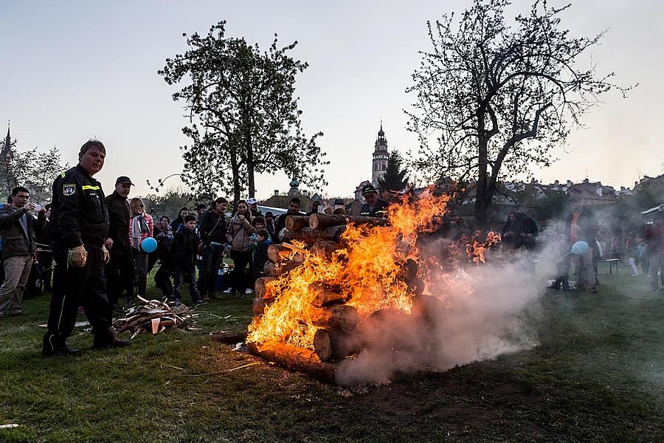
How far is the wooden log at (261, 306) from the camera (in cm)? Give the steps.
Opposite edges: (253, 300), (273, 300)
Real size ≈ 28.5 cm
Size in the image = 273 − 253 = 20 px
Focal length ≈ 410 px
Depth = focal length × real size / size in the image = 410 × 28.5 / 20 = 584.2 cm
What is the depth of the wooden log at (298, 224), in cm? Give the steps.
Opposite edges: (285, 223), (308, 223)
Real size ≈ 31.1 cm
Size in the image = 308 − 285 = 23 px
Depth = focal length × real size / size in the image = 410 × 31.1 / 23 = 554.4 cm
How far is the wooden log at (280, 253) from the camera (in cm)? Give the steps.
Opposite edges: (267, 253), (290, 253)
Real size ≈ 32.2 cm
Size in the image = 290 − 267 = 23 px
Depth = focal length × real size / size in the image = 410 × 32.2 / 23 = 574.0 cm
